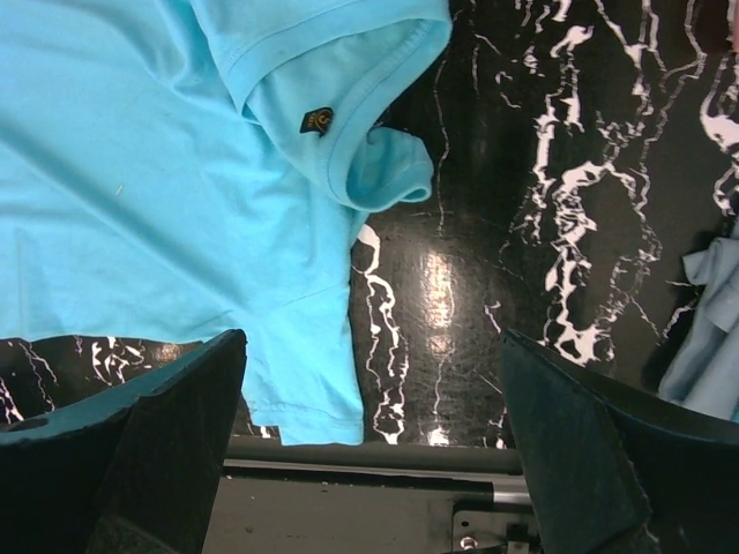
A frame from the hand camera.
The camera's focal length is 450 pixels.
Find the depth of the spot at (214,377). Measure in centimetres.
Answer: 12.0
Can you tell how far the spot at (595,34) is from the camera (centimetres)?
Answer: 25.1
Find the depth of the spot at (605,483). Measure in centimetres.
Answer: 8.0
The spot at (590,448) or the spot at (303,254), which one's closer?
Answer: spot at (590,448)
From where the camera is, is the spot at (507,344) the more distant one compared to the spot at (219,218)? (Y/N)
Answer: N.
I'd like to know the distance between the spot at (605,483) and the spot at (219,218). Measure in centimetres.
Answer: 28.5
